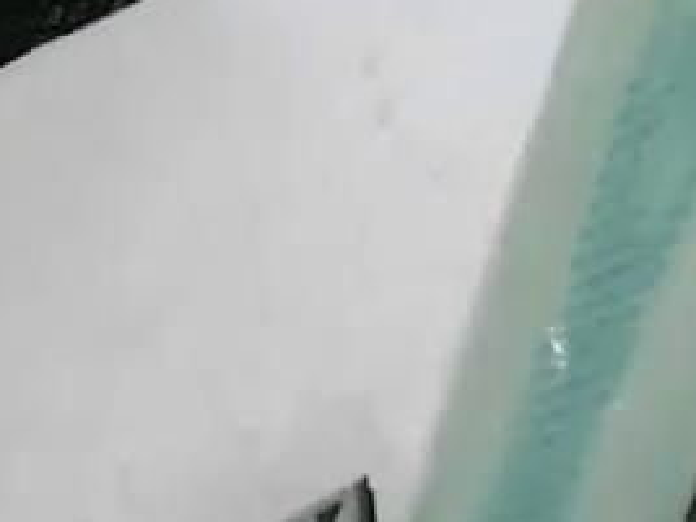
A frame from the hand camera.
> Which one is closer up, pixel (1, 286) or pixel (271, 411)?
Pixel (271, 411).
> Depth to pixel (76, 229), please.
16.4 inches.
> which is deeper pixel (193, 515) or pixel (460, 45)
Pixel (460, 45).
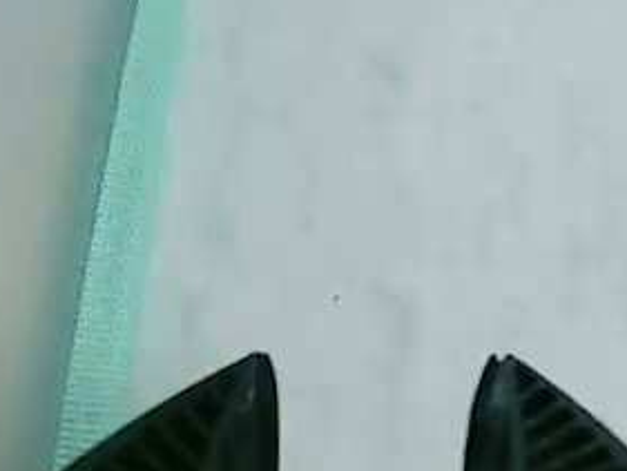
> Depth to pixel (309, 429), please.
7.6 inches.
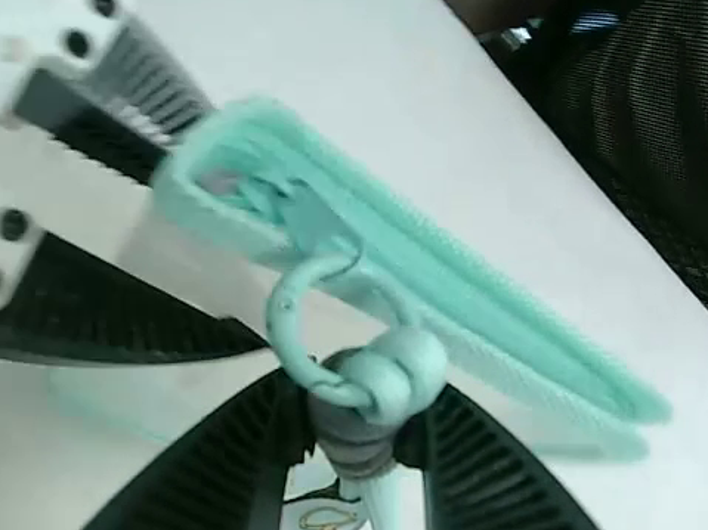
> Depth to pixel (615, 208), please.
19.9 inches.
